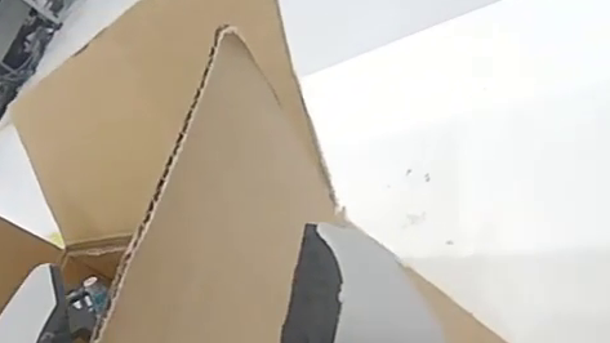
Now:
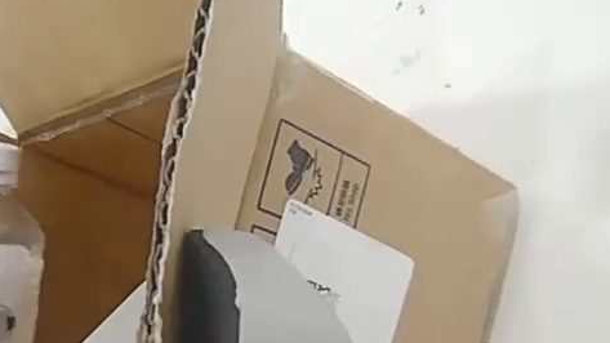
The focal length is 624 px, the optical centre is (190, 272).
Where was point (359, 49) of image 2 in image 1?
[377, 210]
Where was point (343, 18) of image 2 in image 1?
[363, 182]
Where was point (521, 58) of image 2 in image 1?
[522, 232]
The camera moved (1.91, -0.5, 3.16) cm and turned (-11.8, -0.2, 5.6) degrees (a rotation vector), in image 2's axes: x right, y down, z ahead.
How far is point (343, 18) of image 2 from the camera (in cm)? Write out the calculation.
In image 1: (363, 182)
Lens distortion: small
Corrected for the turn = (363, 182) rotated by (11.8, 0.2, -5.6) degrees = (358, 27)
Disparity in x = 358 - 343 = 15 px
Pixels from centre = 358 - 190 = 168 px
Depth = (focal length * move right - pixels from centre * move ahead) / disparity = (624 * 1.91 - 168 * 3.16) / 15 = (1191.84 - 530.88) / 15 = 660.96 / 15 = 44.1 cm
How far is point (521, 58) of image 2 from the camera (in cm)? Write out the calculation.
In image 1: (522, 232)
Lens distortion: too large to triangulate
Depth ≈ 32.0 cm
